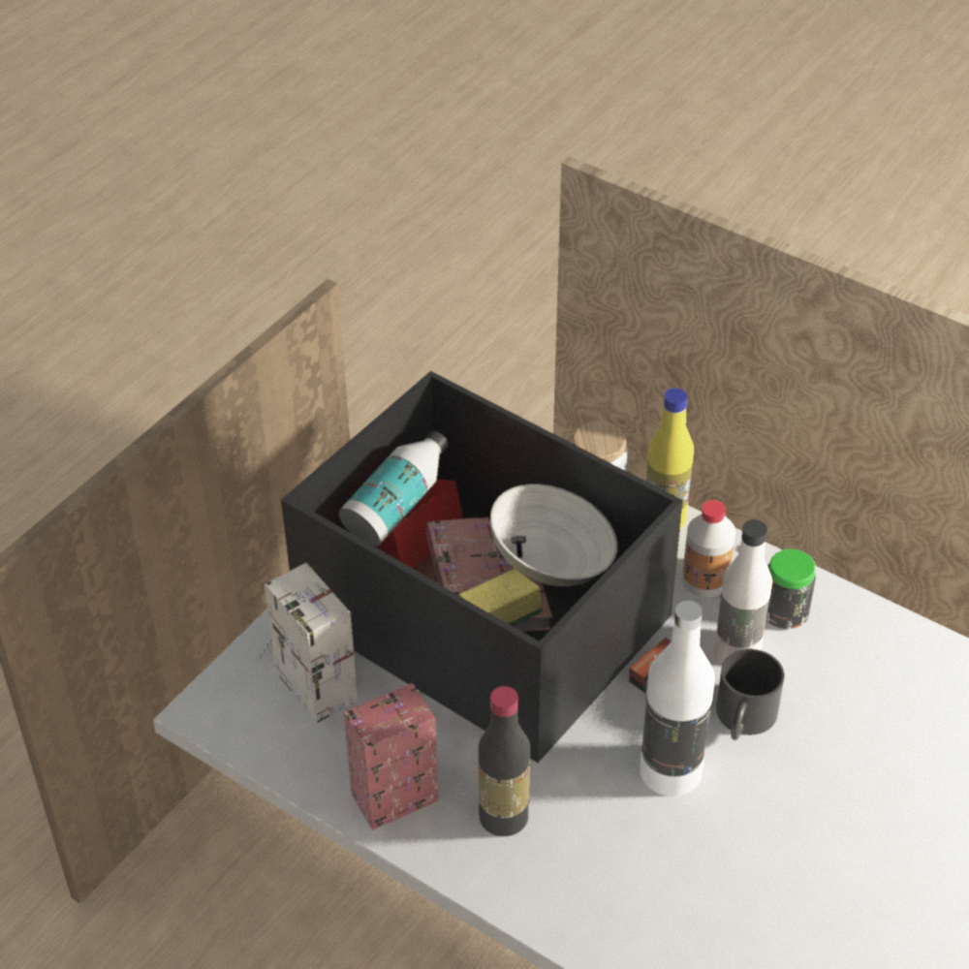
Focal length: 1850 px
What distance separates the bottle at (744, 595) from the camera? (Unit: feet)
The bottle at (744, 595) sits about 7.5 feet away.
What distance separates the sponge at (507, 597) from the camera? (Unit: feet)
The sponge at (507, 597) sits about 7.4 feet away.
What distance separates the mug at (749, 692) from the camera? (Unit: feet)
The mug at (749, 692) sits about 7.7 feet away.
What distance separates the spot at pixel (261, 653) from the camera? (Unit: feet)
The spot at pixel (261, 653) sits about 7.9 feet away.
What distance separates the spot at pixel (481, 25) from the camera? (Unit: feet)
The spot at pixel (481, 25) sits about 15.4 feet away.
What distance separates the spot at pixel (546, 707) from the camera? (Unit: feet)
The spot at pixel (546, 707) sits about 7.3 feet away.
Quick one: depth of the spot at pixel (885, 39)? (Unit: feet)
Close to 15.2 feet.
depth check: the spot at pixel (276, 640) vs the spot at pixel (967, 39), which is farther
The spot at pixel (967, 39), I'd say.
